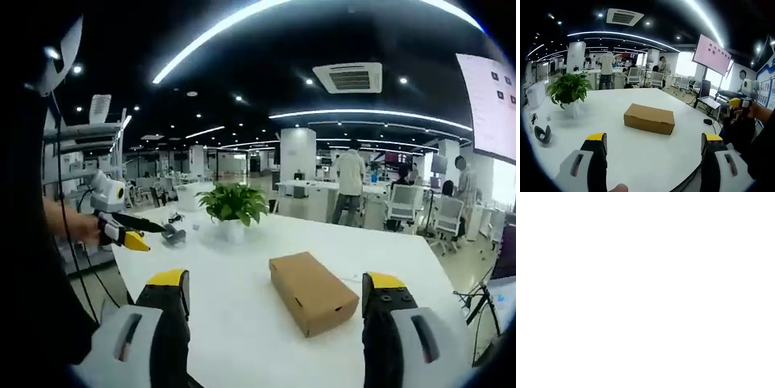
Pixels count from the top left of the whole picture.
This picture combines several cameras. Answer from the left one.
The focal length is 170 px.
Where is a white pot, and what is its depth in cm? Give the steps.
Location: (232, 231)
Endpoints: (219, 230), (244, 230)
Size in the image = 244 − 219 = 25 px
Actual size ≈ 13.7 cm
Distance from the camera = focal length × actual size / size in the image = 170 × 13.7 / 25 = 93.2 cm
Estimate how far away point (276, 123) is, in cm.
503.3
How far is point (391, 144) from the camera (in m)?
4.899
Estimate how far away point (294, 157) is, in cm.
547.6
